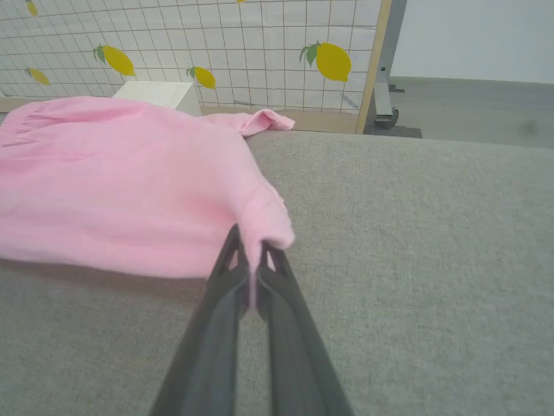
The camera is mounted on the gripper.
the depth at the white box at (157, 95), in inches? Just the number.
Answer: 30.6
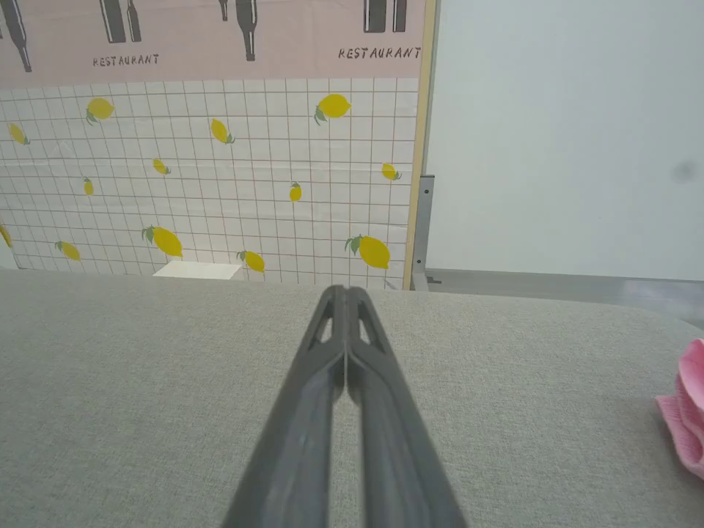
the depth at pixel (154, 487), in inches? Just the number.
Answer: 8.3
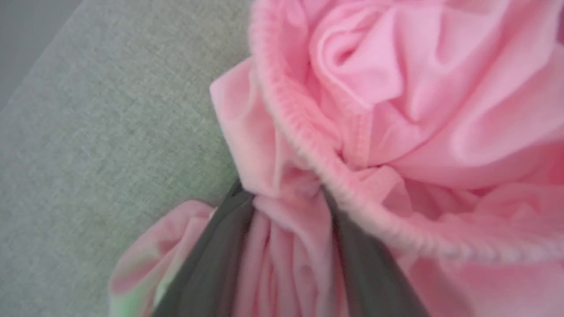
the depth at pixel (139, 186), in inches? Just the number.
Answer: 3.7
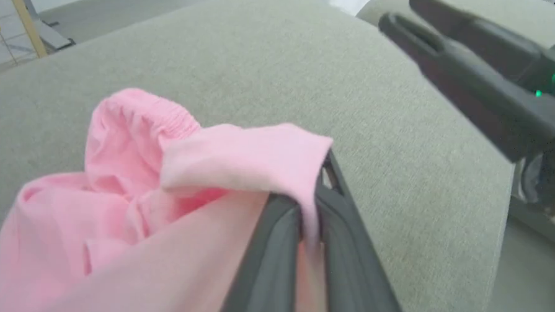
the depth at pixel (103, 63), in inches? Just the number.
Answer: 12.1
